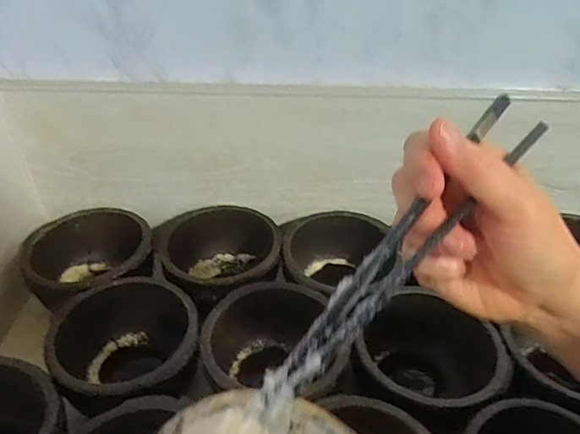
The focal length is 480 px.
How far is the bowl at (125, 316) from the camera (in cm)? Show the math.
Edge pixels: (45, 337), (198, 336)
Physical span ~ 15.9 cm
Span in pixels = sqrt((198 - 45)**2 + (337 - 336)**2) = 153 px
Distance from the camera = focal length * physical span / span in pixels = 480 * 15.9 / 153 = 49.9 cm
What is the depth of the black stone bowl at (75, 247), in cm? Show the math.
Edge pixels: (23, 280), (145, 220)
Physical span ~ 16.9 cm
Span in pixels = sqrt((145 - 23)**2 + (280 - 220)**2) = 136 px
Distance from the camera = focal length * physical span / span in pixels = 480 * 16.9 / 136 = 59.6 cm
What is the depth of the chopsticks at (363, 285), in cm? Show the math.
Edge pixels: (533, 129), (283, 403)
Physical span ~ 18.0 cm
Span in pixels = sqrt((533 - 283)**2 + (403 - 129)**2) = 371 px
Distance from the camera = focal length * physical span / span in pixels = 480 * 18.0 / 371 = 23.3 cm
